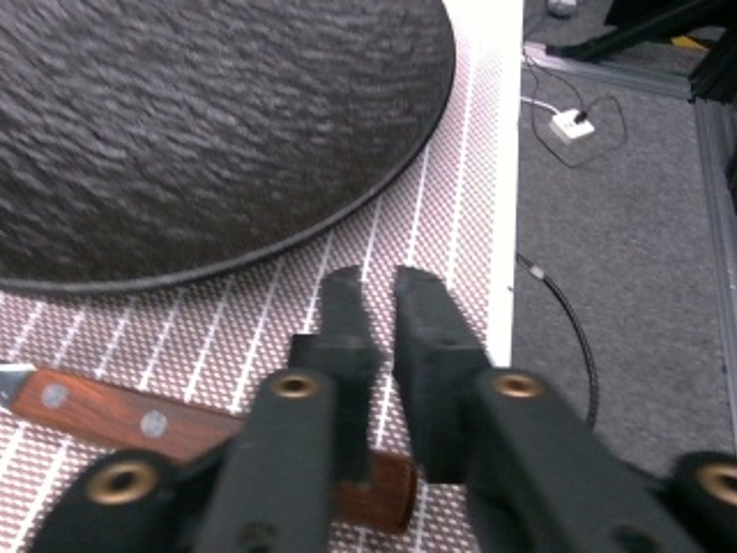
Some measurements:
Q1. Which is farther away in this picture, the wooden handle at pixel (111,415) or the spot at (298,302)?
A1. The spot at (298,302)

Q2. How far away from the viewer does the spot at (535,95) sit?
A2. About 117.4 centimeters

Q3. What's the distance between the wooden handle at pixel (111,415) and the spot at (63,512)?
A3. About 7.3 centimeters

